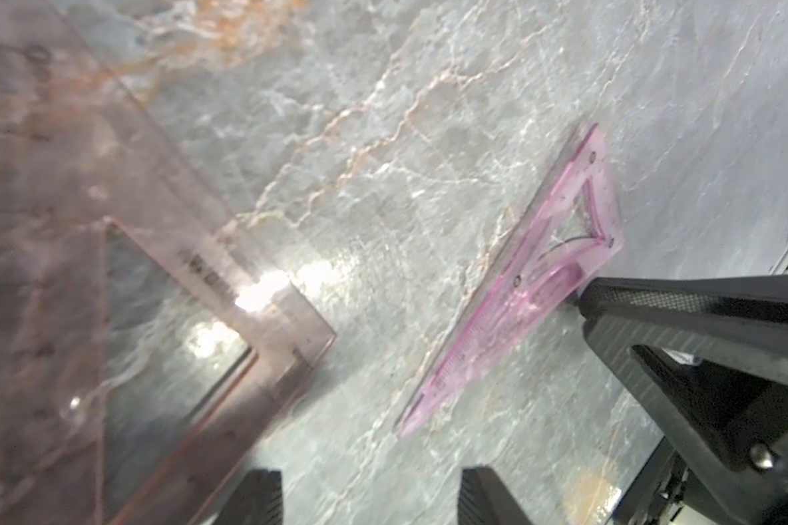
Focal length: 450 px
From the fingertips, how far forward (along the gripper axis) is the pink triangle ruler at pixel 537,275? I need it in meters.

0.073

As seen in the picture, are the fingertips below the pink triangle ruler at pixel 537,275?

Yes

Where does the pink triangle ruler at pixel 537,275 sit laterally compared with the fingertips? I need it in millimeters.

right: 62

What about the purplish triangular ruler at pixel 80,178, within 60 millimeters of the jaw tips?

No

